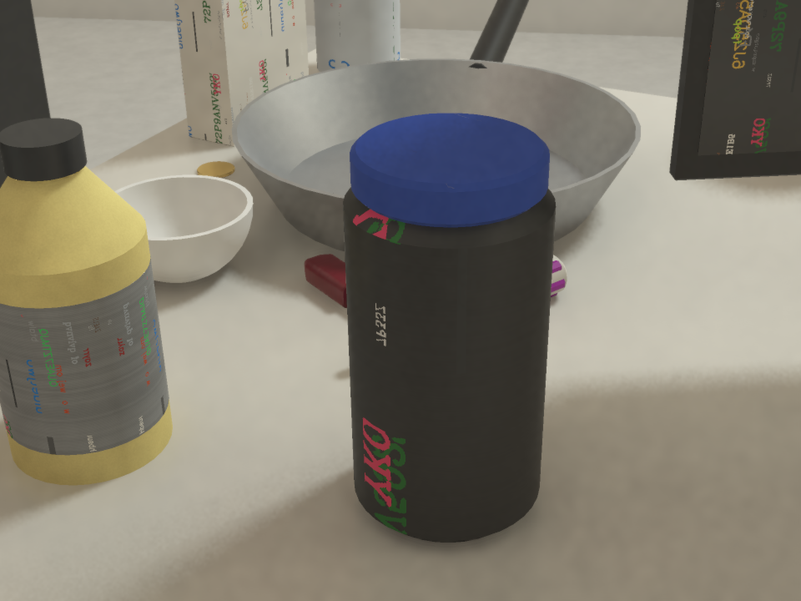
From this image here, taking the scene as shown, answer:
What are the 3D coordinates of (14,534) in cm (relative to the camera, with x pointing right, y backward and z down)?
(-14.6, -44.0, 8.8)

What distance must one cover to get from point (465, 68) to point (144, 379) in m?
0.41

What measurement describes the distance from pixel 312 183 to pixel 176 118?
2805 millimetres

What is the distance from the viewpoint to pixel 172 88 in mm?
3648

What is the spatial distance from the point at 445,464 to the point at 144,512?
0.410 feet

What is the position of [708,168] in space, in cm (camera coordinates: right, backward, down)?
(13.5, -50.9, -5.8)

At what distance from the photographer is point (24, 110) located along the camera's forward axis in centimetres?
113.8

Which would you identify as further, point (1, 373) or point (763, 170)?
point (763, 170)

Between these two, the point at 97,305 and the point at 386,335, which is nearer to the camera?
the point at 386,335

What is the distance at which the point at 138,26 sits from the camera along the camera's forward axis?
4.25 metres

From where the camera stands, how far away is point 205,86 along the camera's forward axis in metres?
0.77

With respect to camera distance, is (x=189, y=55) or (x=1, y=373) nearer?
(x=1, y=373)

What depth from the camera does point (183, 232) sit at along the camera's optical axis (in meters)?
0.65

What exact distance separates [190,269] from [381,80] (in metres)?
0.25

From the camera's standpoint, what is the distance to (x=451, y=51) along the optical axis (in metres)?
3.94

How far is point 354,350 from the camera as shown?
41.1 centimetres

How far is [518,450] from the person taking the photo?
1.366ft
